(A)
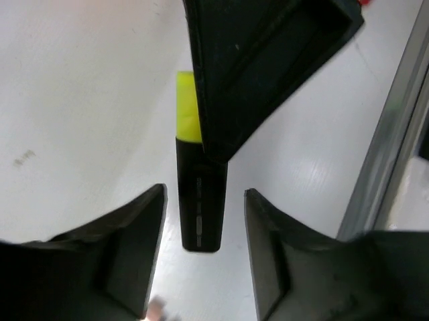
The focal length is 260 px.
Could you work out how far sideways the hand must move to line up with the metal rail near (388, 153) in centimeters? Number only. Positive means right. +23.9
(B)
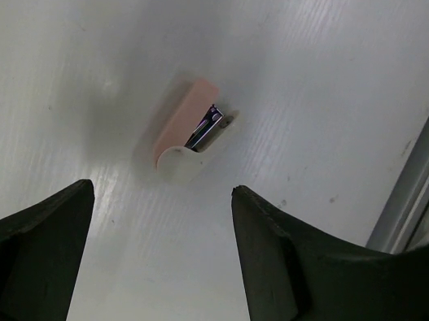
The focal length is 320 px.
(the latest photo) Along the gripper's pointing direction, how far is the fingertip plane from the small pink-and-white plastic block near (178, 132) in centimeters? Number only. 5.4
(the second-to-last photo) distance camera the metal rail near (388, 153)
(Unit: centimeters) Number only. 34.9
